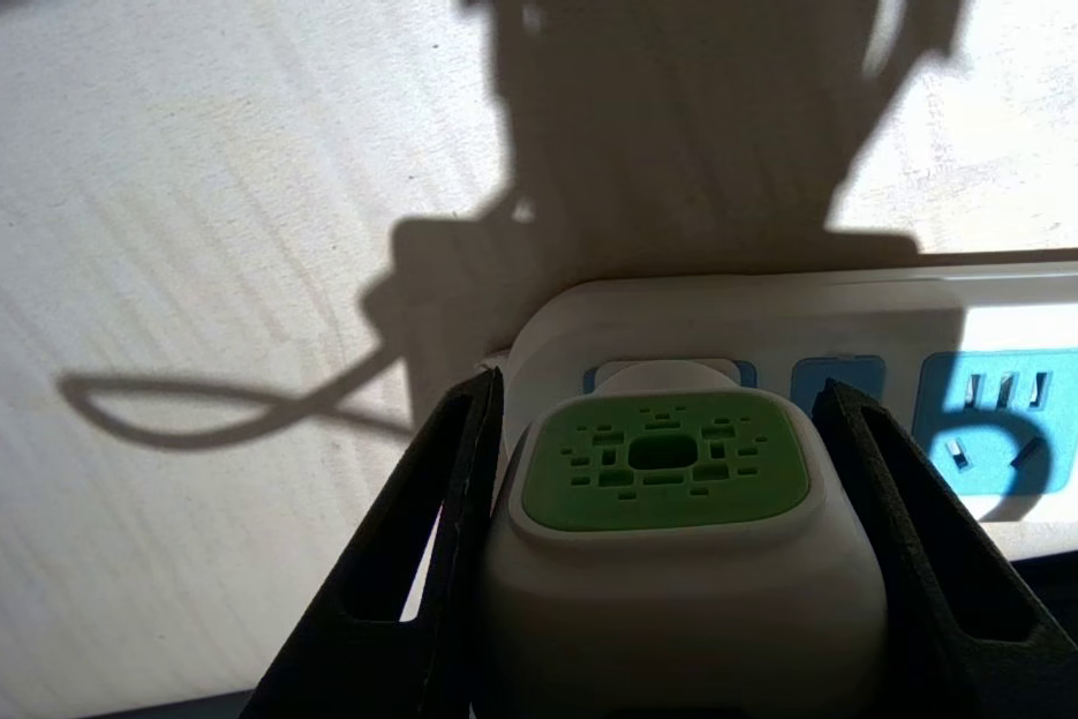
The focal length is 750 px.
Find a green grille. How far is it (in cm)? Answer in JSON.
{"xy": [653, 459], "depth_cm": 9.4}
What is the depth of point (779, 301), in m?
0.15
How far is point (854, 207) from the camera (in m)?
0.16
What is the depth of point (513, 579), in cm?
7.8
